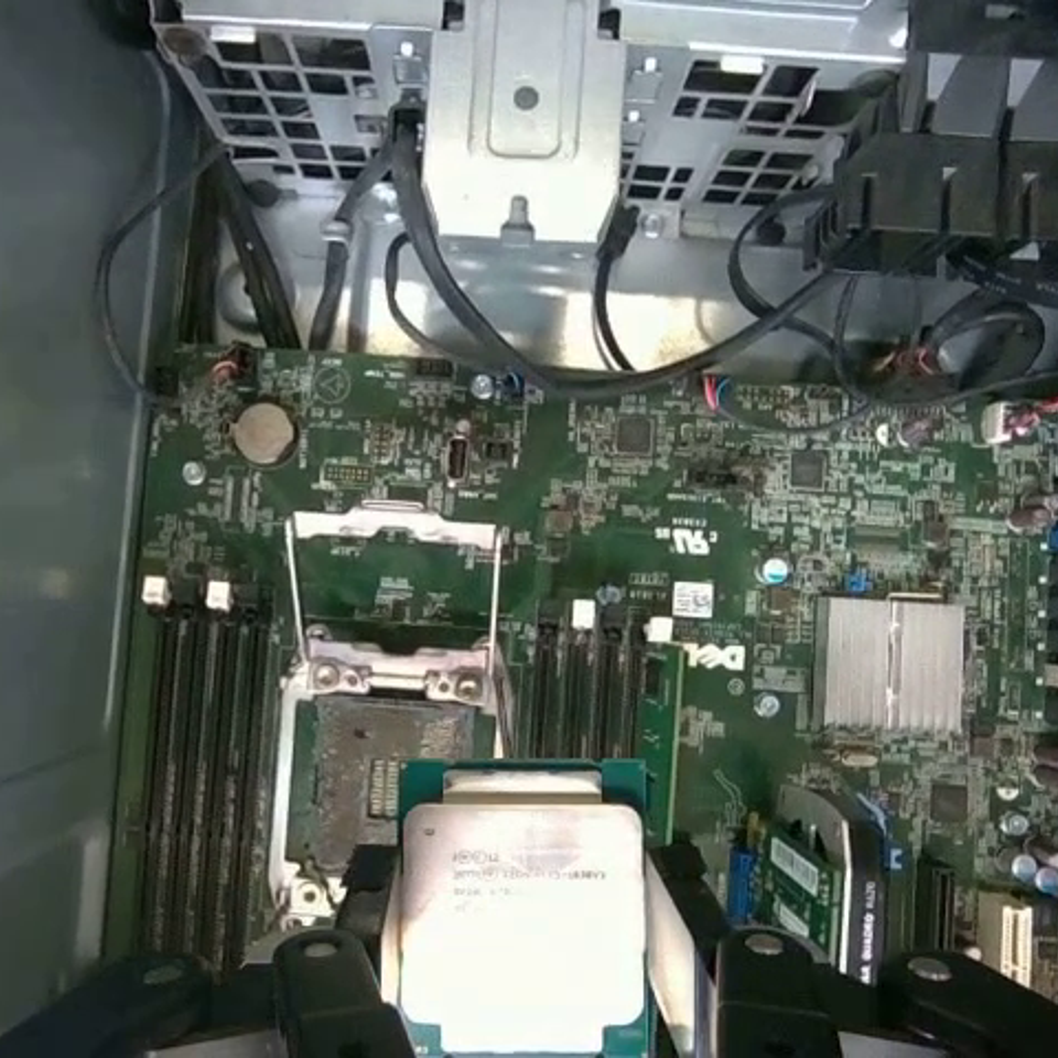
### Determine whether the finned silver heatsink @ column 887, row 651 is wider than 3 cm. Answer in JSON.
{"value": true}

